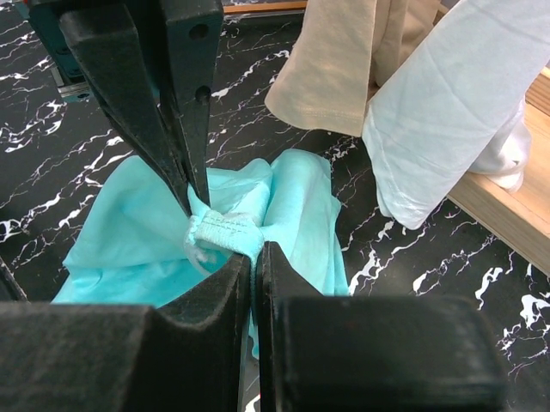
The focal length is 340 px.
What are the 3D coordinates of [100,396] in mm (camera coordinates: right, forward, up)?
(-15, 28, -16)

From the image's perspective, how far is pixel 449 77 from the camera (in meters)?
0.185

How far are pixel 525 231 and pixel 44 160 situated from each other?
1.963 feet

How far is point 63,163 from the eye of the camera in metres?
0.437

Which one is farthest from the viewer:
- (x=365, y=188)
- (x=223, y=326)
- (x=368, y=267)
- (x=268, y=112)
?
(x=268, y=112)

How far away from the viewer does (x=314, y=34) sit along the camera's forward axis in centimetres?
24.6

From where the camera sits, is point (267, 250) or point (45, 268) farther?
point (45, 268)

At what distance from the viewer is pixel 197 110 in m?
0.158

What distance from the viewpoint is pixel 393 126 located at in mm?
243

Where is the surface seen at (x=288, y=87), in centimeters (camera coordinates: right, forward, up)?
(1.1, 29.4, 10.6)

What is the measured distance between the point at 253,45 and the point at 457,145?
42.4 centimetres

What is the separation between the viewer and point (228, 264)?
0.111 meters

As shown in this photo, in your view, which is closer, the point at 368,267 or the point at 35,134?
the point at 368,267

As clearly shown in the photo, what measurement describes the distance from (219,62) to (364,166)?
0.275m

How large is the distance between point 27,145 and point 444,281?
0.559 meters

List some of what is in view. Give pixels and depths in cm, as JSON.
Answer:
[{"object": "ribbed neck hem", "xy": [225, 230], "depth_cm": 13.4}]

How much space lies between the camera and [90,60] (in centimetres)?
11.3

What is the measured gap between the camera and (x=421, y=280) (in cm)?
39.4
